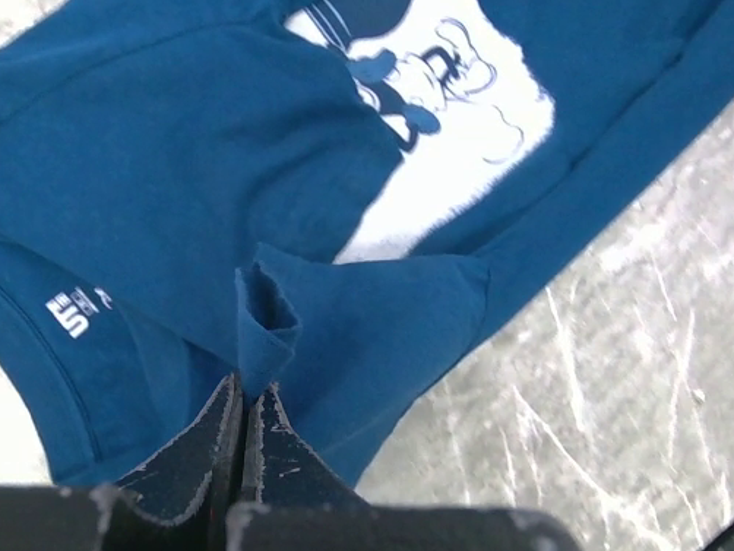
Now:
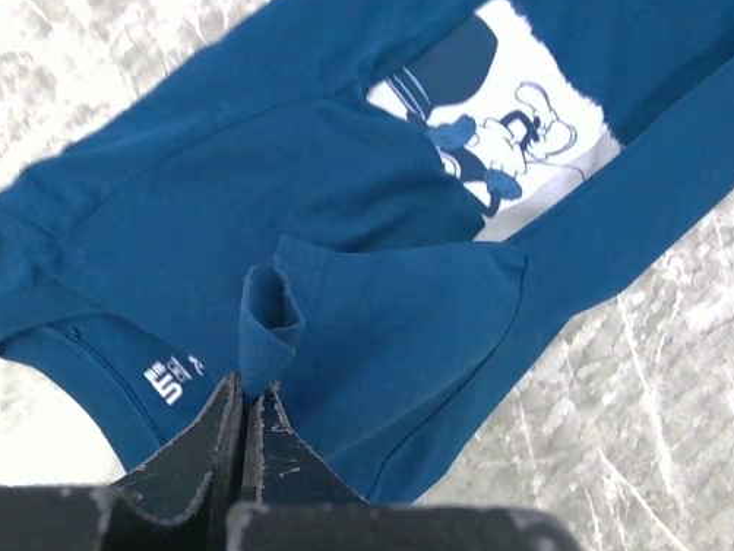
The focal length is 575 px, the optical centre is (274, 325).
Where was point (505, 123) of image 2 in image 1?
[425, 59]
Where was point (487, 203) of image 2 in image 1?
[405, 137]
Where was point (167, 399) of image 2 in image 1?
[71, 332]
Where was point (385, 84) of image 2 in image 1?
[303, 13]
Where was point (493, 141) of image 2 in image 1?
[413, 76]
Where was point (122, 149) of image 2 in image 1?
[22, 67]
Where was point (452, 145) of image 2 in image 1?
[372, 79]
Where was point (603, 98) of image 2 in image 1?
[522, 39]
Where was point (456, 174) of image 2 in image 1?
[375, 107]
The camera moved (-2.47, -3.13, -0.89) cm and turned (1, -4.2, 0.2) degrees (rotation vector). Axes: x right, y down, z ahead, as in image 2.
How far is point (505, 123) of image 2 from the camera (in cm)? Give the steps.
Same point in image 1: (425, 59)
Lens distortion: small
Without the rotation = (425, 59) rotated by (-1, 4.2, -0.2) degrees = (469, 65)
Shift in y = 65 - 123 = -58 px
Pixels from centre = 65 - 325 = -260 px
Depth = (focal length · move down - pixels from centre · move ahead) / shift = (575 · (-3.13) - (-260) · (-0.89)) / (-58) = (-1799.75 - 231.4) / (-58) = -2031.15 / (-58) = 35.0 cm
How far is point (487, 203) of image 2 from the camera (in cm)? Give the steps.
Same point in image 1: (405, 137)
Lens distortion: small
Without the rotation = (405, 137) rotated by (-1, 4.2, -0.2) degrees = (449, 144)
Shift in y = 144 - 203 = -59 px
Pixels from centre = 144 - 325 = -181 px
Depth = (focal length · move down - pixels from centre · move ahead) / shift = (575 · (-3.13) - (-181) · (-0.89)) / (-59) = (-1799.75 - 161.09) / (-59) = -1960.84 / (-59) = 33.2 cm
